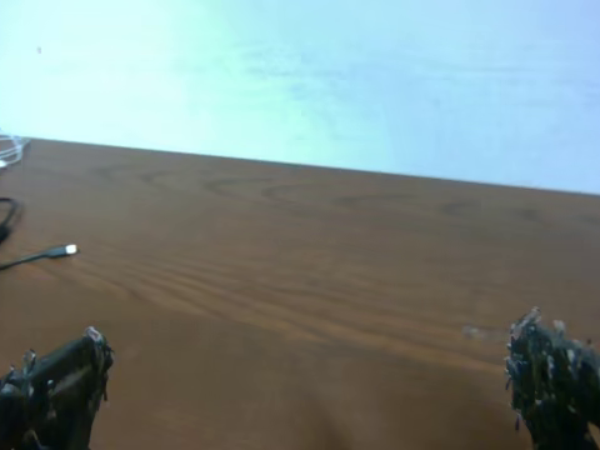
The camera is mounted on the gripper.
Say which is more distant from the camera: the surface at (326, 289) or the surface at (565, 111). The surface at (565, 111).
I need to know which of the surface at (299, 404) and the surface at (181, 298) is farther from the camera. The surface at (181, 298).
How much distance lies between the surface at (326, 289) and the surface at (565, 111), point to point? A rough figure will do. 39 centimeters.
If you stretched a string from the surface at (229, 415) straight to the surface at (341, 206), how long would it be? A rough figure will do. 31 centimeters.
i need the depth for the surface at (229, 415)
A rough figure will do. 28 centimeters.
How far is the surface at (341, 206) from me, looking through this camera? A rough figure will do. 53 centimeters.
